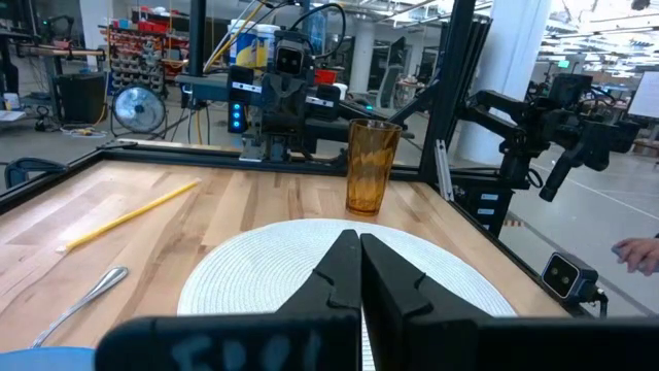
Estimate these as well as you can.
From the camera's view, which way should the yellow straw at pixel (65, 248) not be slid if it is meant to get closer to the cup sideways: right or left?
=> Left.
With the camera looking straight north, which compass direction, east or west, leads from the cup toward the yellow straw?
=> West.
